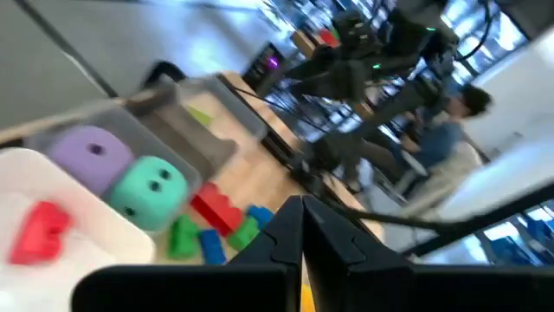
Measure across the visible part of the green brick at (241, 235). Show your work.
Actual size ≈ 6.5 cm
Endpoints: (231, 246), (256, 222)
Size in pixels = √((256 - 231)² + (246 - 222)²) = 35 px
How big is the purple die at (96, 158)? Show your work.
Actual size ≈ 8.3 cm
Endpoints: (64, 132), (118, 176)
Size in pixels = √((118 - 64)² + (176 - 132)²) = 70 px
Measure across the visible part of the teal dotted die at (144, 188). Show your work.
Actual size ≈ 8.2 cm
Endpoints: (126, 174), (175, 212)
Size in pixels = √((175 - 126)² + (212 - 174)²) = 62 px
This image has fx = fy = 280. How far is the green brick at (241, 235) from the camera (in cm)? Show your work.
Distance = focal length · actual size / size in pixels = 280 · 6.5 / 35 = 52.0 cm
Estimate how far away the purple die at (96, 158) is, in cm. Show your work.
Distance = focal length · actual size / size in pixels = 280 · 8.3 / 70 = 33.2 cm
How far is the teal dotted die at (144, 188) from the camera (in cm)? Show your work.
Distance = focal length · actual size / size in pixels = 280 · 8.2 / 62 = 37.0 cm
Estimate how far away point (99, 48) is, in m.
1.799
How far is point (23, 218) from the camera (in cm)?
33.0
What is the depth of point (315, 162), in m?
0.787
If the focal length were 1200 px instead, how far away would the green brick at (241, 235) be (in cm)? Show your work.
Distance = focal length · actual size / size in pixels = 1200 · 6.5 / 35 = 222.9 cm
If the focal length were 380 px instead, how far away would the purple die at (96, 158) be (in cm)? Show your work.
Distance = focal length · actual size / size in pixels = 380 · 8.3 / 70 = 45.1 cm
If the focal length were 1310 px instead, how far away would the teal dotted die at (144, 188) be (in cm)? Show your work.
Distance = focal length · actual size / size in pixels = 1310 · 8.2 / 62 = 173.3 cm
